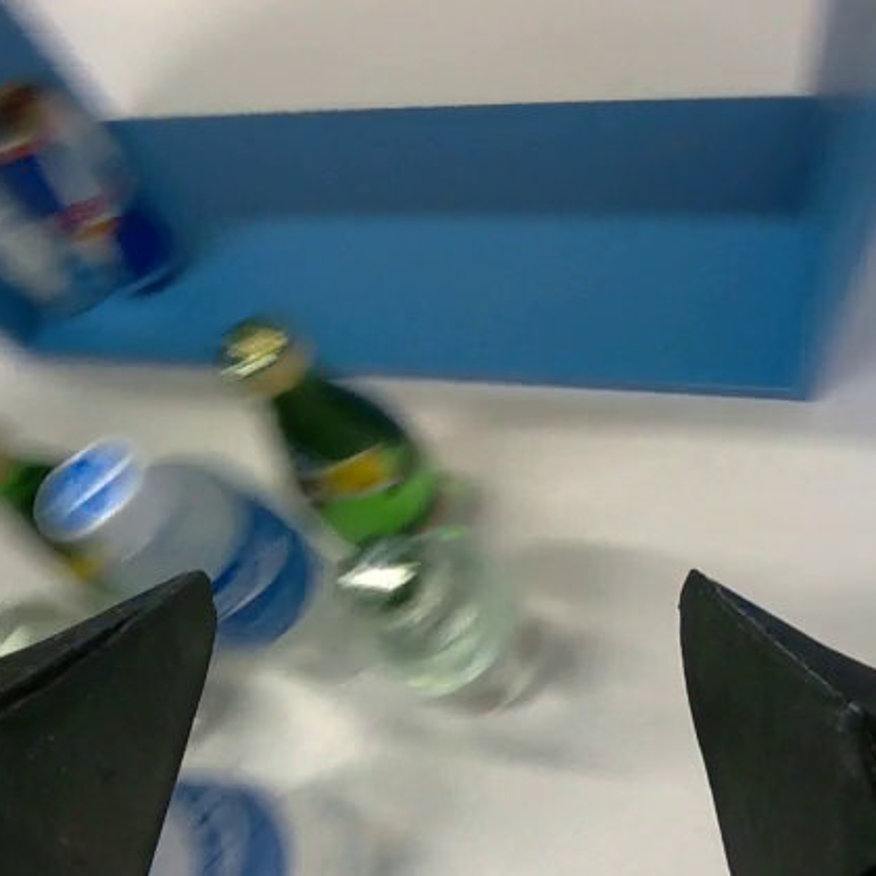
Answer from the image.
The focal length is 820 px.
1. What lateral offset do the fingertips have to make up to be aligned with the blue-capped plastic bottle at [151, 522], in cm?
9.9 left
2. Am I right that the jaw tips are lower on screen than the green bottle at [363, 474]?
yes
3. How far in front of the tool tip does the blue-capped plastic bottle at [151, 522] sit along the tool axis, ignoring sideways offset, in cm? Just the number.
8.1
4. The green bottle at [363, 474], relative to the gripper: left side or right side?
left
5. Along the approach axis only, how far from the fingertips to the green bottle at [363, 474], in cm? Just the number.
15.0
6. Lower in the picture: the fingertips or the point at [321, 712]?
the point at [321, 712]
